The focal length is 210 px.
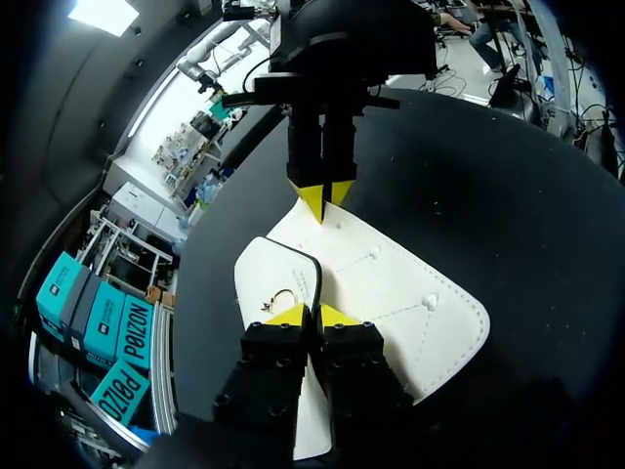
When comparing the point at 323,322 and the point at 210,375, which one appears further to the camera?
the point at 210,375

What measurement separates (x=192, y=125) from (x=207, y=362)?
15.472ft

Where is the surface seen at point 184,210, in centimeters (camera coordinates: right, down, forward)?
(-286.1, -49.0, 396.9)

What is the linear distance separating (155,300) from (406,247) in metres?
1.09

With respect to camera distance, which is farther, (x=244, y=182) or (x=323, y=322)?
(x=244, y=182)

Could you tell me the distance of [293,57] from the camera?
0.249 ft

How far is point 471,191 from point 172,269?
13.282 ft

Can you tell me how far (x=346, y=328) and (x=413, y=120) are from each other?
242 mm

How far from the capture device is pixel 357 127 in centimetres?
27.1

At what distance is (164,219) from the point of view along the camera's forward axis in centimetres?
344.6

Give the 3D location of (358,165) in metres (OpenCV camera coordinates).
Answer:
(0.055, -0.078, 0.229)

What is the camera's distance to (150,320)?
657mm

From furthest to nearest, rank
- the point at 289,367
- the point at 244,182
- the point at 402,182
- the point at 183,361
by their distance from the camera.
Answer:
1. the point at 244,182
2. the point at 183,361
3. the point at 402,182
4. the point at 289,367

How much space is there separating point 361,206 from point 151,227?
412.5 centimetres

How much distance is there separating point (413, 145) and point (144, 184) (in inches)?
199.77

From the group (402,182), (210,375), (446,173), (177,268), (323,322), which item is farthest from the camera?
(177,268)

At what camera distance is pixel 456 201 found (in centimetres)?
13.3

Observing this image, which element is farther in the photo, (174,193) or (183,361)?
(174,193)

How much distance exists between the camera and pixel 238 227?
1.197ft

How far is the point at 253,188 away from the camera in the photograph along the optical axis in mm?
409

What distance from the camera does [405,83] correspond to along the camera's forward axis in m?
1.24

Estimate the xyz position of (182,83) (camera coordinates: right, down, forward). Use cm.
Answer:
(-296.7, -339.8, 307.3)

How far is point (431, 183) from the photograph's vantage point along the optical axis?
0.16 metres
